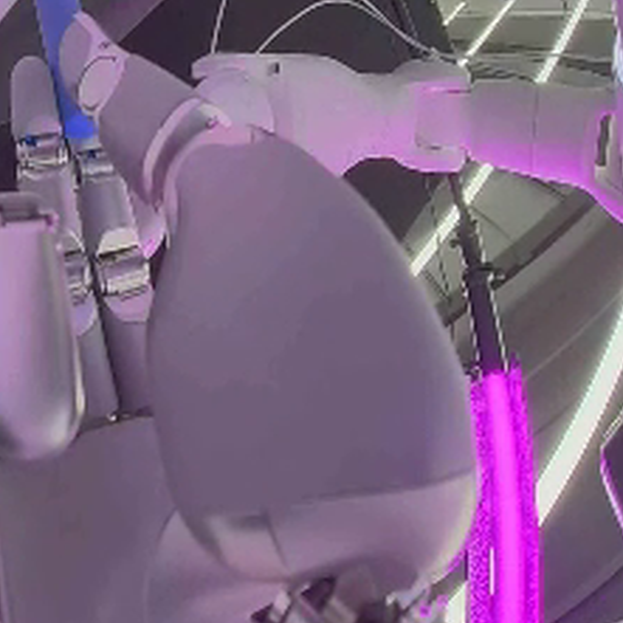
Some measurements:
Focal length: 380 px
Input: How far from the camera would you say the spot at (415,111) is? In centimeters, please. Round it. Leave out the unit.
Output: 42
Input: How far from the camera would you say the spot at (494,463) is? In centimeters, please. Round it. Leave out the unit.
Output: 60
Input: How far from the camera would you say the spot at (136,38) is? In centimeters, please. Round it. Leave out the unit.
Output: 54
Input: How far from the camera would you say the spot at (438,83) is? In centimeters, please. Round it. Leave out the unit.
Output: 41
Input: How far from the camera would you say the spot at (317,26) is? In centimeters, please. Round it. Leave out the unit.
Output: 60
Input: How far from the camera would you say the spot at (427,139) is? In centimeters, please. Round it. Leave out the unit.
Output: 42
